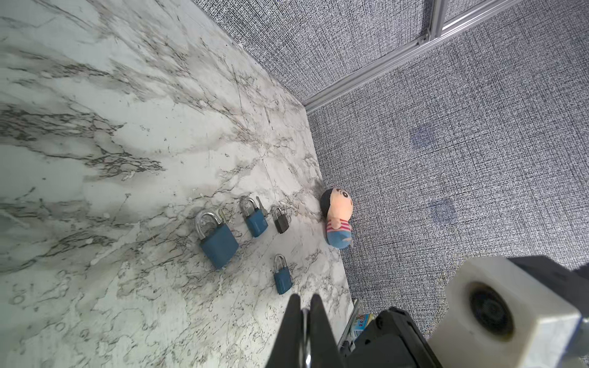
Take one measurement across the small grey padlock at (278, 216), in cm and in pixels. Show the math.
Real span ≈ 5.3 cm
Edges: (274, 206), (285, 230)
Apparent span = √((285 - 274)² + (230 - 206)²) = 26 px
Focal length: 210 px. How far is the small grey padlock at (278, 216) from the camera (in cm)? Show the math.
Depth = focal length · real span / apparent span = 210 · 5.3 / 26 = 42.8 cm
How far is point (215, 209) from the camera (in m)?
0.300
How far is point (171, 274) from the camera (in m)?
0.224
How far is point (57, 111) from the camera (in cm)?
18.1
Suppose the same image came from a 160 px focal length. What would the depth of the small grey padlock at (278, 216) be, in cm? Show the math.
Depth = focal length · real span / apparent span = 160 · 5.3 / 26 = 32.6 cm
